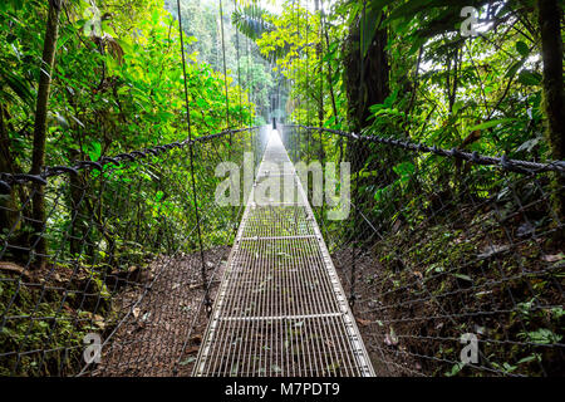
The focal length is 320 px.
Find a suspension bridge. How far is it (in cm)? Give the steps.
Pixel: (280, 295)
Edge pixels: (273, 135), (285, 376)
Size in pixels = sqrt((285 - 273)^2 + (376 - 135)^2) = 241 px
True size ≈ 250.0 cm
Distance from the camera = focal length * true size / size in pixels = 320 * 250.0 / 241 = 332.0 cm
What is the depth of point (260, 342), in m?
2.934
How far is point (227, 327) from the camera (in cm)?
310.1
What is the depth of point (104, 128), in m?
4.184
